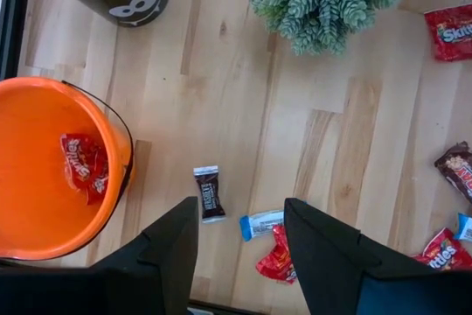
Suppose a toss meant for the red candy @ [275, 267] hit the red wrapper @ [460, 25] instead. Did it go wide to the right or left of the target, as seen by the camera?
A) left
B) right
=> B
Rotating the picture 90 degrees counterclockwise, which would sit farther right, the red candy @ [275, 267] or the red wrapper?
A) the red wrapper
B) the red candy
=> B
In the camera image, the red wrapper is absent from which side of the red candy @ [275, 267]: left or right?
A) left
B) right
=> A
